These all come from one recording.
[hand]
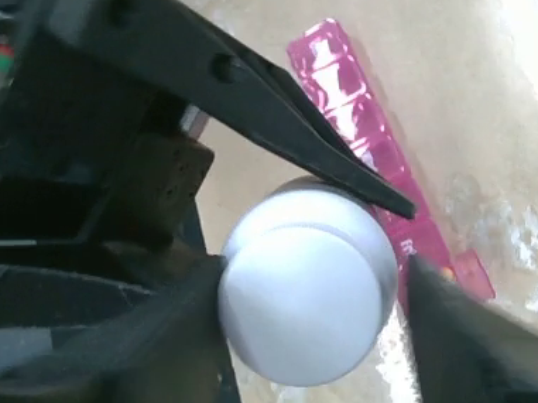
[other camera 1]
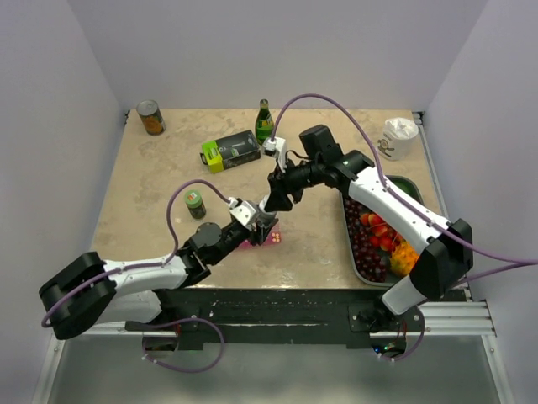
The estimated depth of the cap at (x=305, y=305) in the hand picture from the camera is 12.9 cm.
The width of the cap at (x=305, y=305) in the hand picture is 4.5 cm.
